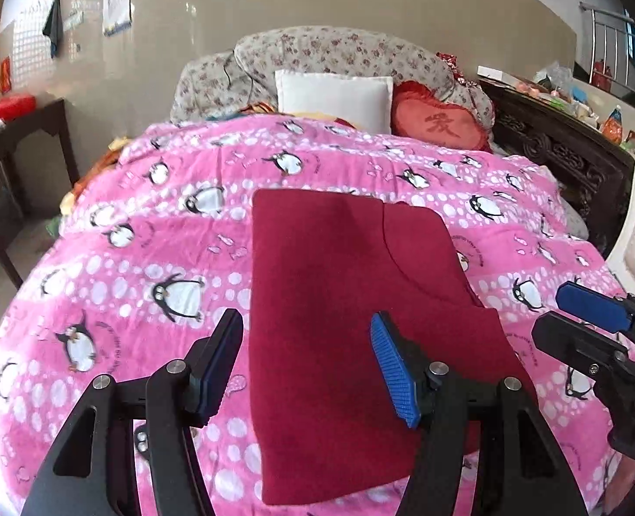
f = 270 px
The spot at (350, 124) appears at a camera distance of 29 inches.
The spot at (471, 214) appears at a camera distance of 13 inches.
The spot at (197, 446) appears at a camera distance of 5 inches.
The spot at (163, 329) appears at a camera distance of 8 inches.
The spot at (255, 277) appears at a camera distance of 8 inches.
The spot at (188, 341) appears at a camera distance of 8 inches.
